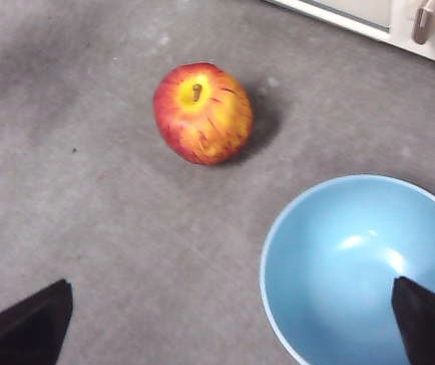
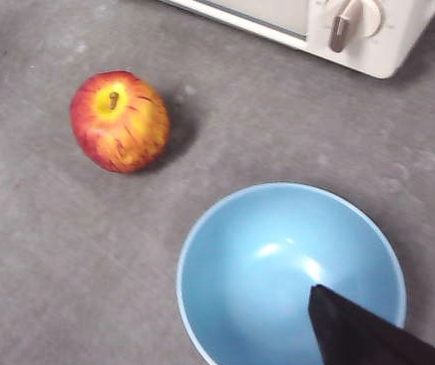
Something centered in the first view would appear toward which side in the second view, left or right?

left

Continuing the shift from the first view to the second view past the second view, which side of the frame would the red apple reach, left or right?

left

